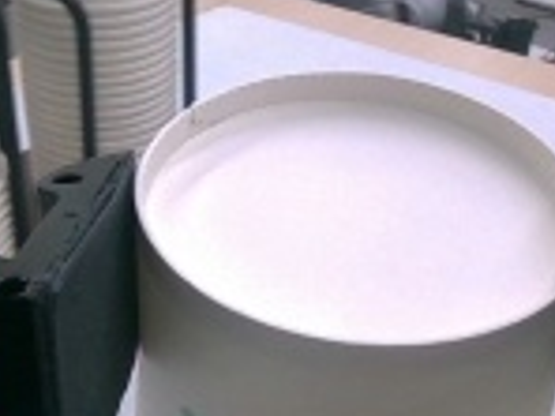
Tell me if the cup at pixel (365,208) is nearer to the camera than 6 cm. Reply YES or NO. NO.
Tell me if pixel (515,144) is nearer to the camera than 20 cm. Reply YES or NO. YES.
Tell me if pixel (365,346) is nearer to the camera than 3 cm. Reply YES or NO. NO.
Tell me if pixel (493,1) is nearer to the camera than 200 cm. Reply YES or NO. NO.
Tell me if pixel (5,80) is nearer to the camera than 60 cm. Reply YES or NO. YES.
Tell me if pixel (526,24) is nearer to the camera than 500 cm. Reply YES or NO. YES.
